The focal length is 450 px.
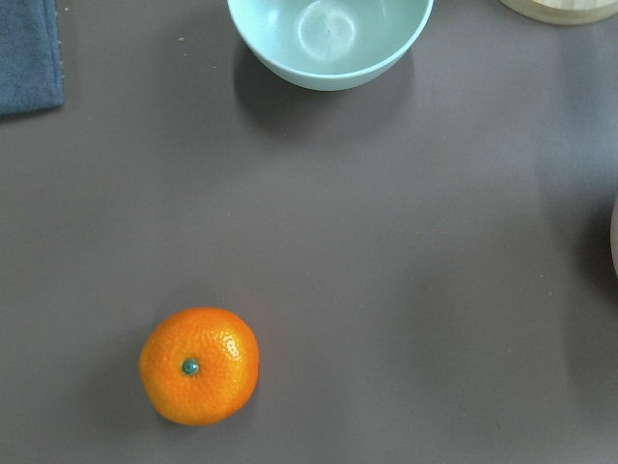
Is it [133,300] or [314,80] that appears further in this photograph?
[133,300]

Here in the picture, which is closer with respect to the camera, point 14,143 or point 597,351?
point 597,351

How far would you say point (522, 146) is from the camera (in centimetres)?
32.8

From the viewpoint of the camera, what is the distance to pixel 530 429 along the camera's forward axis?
29.8cm

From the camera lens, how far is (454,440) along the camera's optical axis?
299 millimetres

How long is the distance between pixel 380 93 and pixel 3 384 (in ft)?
1.128

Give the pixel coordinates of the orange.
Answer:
(200, 365)

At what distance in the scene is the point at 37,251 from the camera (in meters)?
0.327

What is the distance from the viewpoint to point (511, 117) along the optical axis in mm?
331

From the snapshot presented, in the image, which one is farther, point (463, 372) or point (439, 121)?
point (439, 121)

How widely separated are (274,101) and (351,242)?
12.2cm

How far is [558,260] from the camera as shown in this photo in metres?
0.315

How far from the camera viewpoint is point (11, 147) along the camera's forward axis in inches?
13.40

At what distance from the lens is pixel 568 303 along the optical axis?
31.0 centimetres

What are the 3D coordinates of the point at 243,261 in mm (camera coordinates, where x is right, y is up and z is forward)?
(-48, -22, 322)

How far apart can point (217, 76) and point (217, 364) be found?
0.704 feet

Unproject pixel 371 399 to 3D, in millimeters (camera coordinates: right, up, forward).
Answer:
(42, -115, 304)

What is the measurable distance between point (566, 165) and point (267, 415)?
277mm
